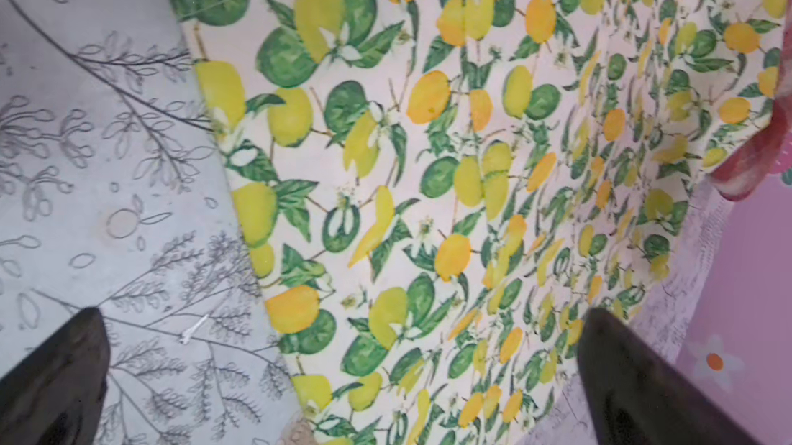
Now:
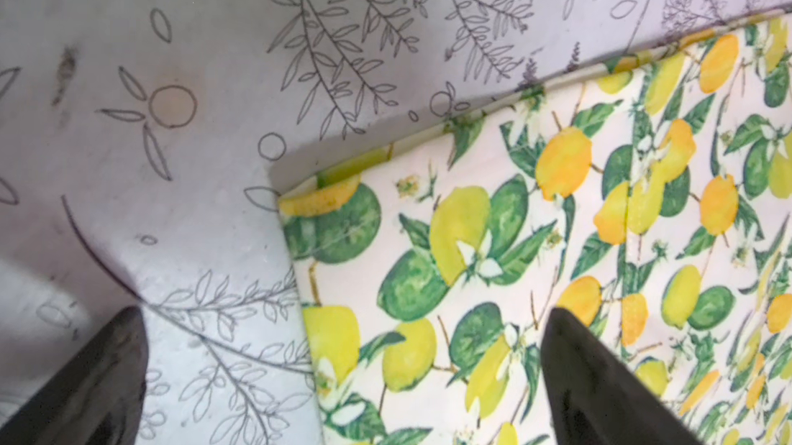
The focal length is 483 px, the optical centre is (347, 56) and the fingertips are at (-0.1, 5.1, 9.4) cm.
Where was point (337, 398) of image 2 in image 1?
[233, 142]
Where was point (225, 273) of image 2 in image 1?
[127, 35]
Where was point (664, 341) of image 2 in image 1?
[507, 128]
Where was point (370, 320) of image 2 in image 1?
[251, 80]
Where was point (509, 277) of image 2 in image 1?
[368, 62]
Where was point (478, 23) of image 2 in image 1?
out of view
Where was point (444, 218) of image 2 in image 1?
[305, 6]
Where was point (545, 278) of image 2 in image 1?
[400, 69]
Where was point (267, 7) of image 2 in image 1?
out of view
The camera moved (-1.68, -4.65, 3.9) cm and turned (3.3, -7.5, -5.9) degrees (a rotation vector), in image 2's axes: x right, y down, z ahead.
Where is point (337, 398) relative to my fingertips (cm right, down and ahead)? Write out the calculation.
Same point in image 1: (233, 142)
Lens distortion: small
With the camera's turn undone = (233, 142) rotated by (-3.3, 7.5, 5.9) degrees = (288, 160)
Shift in y = 160 - 398 = -238 px
Pixels from centre = 160 - 56 = 104 px
Depth = (focal length * move down - pixels from centre * move ahead) / shift = (483 * (-4.65) - 104 * 3.9) / (-238) = (-2245.95 - 405.6) / (-238) = -2651.55 / (-238) = 11.1 cm
Right of the camera ~ -0.2 cm
Down from the camera ~ 7.3 cm
From the fingertips = (right, down, depth) - fingertips = (-0.2, 7.3, 11.1) - (-0.1, 5.1, 9.4) = (-0.1, 2.2, 1.7) cm
Between the fingers? no
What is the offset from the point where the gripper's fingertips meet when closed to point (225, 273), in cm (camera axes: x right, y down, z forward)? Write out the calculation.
Same point in image 1: (127, 35)
Lens distortion: small
With the camera's turn undone = (127, 35) rotated by (-3.3, 7.5, 5.9) degrees = (201, 45)
Shift in y = 45 - 273 = -228 px
Pixels from centre = 45 - 56 = -11 px
Depth = (focal length * move down - pixels from centre * move ahead) / shift = (483 * (-4.65) - (-11) * 3.9) / (-228) = (-2245.95 - (-42.9)) / (-228) = -2203.05 / (-228) = 9.7 cm
Right of the camera ~ -2.4 cm
Down from the camera ~ 4.0 cm
From the fingertips = (right, down, depth) - fingertips = (-2.4, 4.0, 9.7) - (-0.1, 5.1, 9.4) = (-2.3, -1.1, 0.3) cm
Between the fingers? maybe
